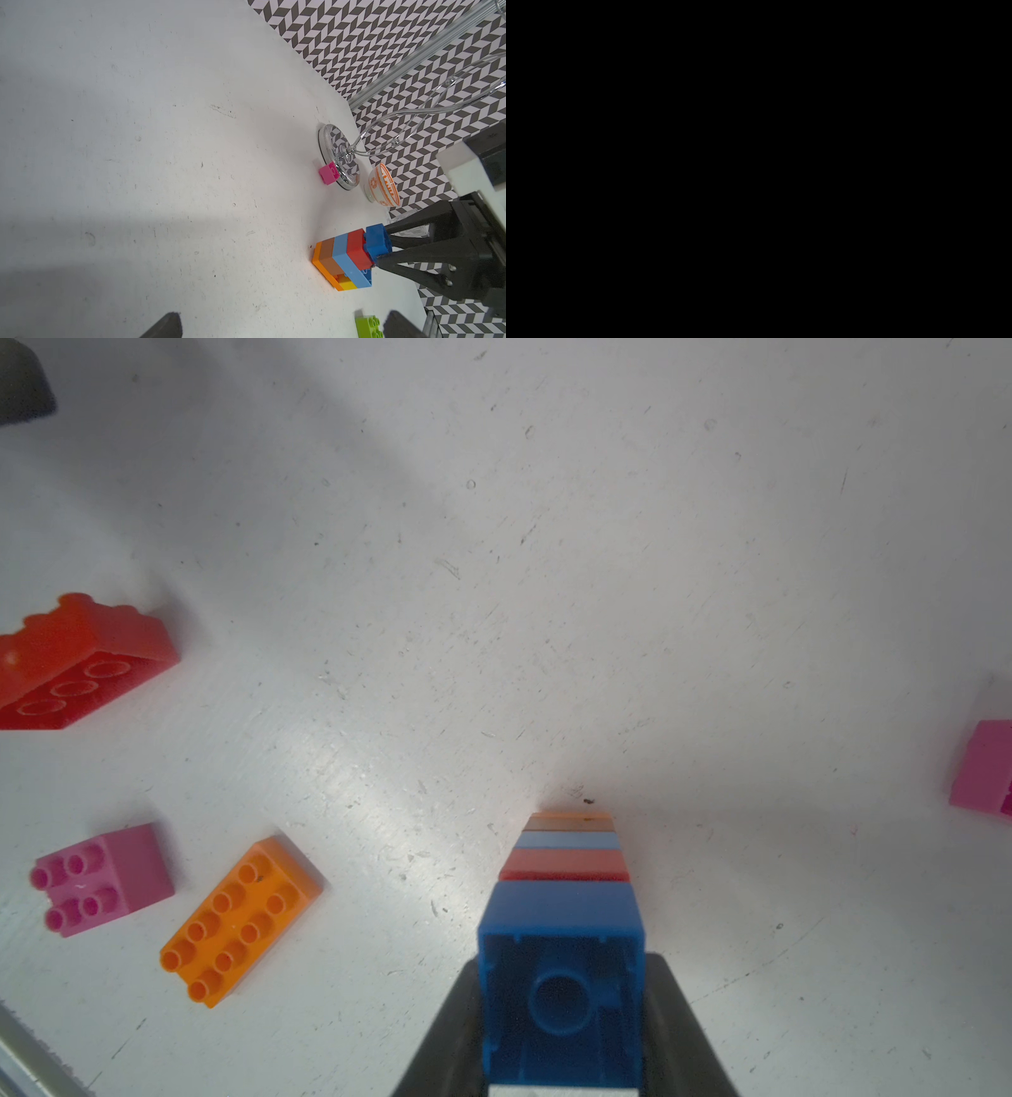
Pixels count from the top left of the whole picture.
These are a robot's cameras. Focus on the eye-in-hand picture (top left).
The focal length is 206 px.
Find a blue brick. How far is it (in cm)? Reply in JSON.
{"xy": [376, 243], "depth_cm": 23.1}
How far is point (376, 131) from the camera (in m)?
0.77
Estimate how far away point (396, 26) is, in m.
0.57
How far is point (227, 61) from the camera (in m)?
0.29
